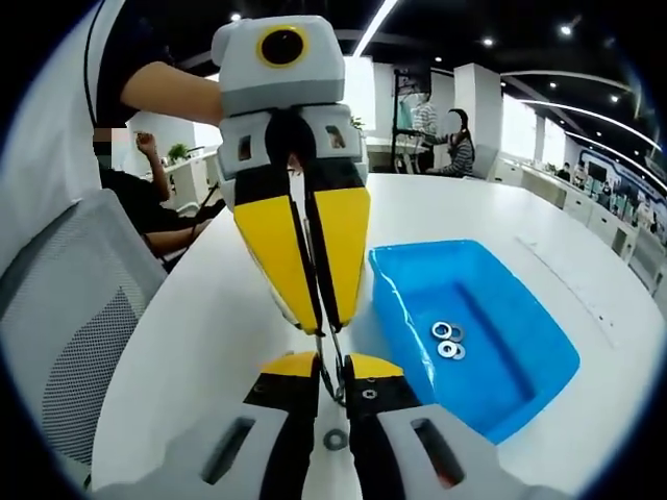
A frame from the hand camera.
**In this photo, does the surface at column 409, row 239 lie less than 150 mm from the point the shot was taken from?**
No

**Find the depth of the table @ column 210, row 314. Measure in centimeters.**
18.5 cm

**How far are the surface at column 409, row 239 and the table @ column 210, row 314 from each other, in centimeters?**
27.0 cm

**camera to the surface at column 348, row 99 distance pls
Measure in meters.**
3.465 m

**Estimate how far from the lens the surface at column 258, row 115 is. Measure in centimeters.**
10.7 cm

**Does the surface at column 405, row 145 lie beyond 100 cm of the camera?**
Yes

